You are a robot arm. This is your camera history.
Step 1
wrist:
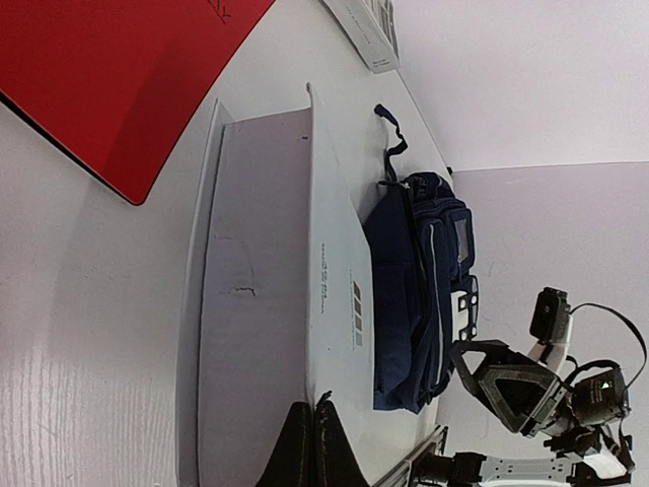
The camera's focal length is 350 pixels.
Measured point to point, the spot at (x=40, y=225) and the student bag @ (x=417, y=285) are 33.4 centimeters apart.
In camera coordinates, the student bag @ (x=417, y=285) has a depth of 35.4 centimeters.
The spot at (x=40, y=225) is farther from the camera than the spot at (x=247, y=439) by 2.8 centimeters.
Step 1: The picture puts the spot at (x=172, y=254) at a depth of 18.9 centimeters.
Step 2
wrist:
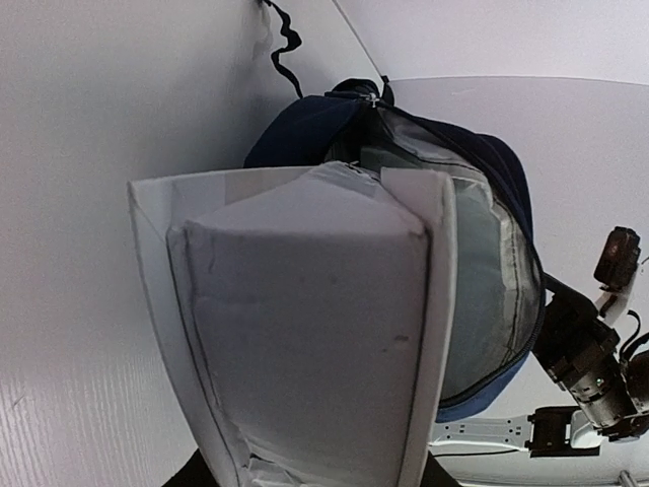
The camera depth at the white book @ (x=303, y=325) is 5.9 centimeters.
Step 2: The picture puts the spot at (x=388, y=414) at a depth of 6.1 centimeters.
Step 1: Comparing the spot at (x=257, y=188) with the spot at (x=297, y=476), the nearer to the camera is the spot at (x=297, y=476).
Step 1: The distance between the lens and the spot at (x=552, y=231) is 79.6 centimeters.
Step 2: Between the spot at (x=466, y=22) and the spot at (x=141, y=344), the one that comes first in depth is the spot at (x=141, y=344).
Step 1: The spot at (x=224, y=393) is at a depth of 10.0 centimeters.
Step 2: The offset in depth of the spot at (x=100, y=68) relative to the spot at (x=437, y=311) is 10.4 centimeters.
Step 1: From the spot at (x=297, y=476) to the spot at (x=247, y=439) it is 4.3 centimeters.
